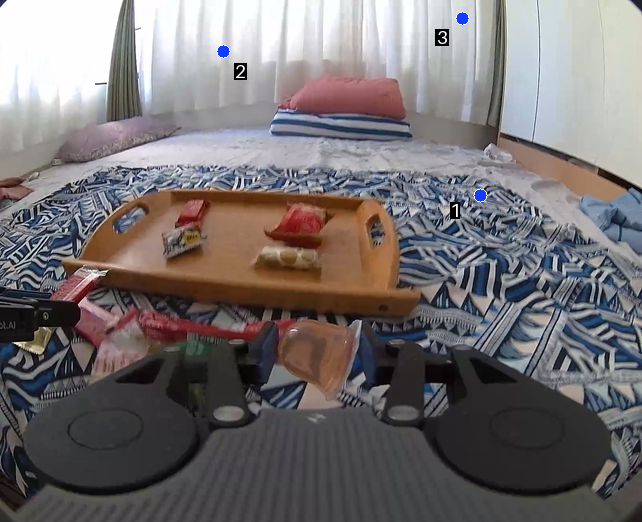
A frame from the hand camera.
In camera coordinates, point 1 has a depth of five hundred ninety-nine millimetres.
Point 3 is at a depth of one thousand one hundred seventy-nine millimetres.
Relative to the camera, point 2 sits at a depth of one thousand three hundred seventy-seven millimetres.
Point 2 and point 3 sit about one thousand four hundred twenty-three millimetres from each other.
